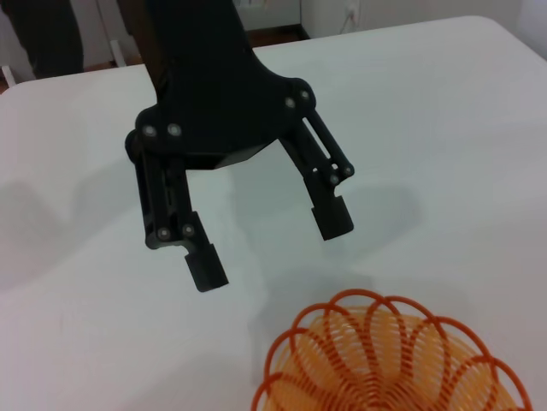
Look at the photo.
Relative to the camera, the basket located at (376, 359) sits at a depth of 12 inches.
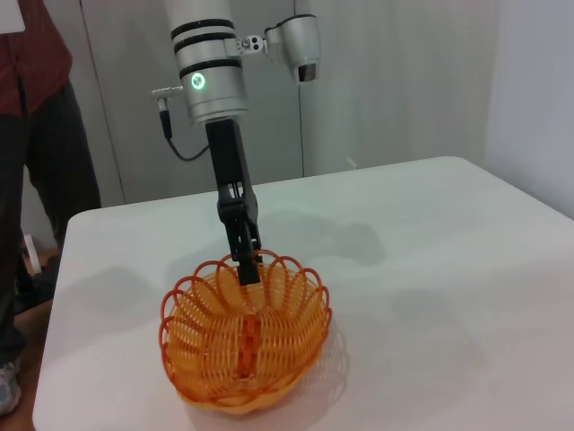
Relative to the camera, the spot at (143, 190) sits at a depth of 82 inches.
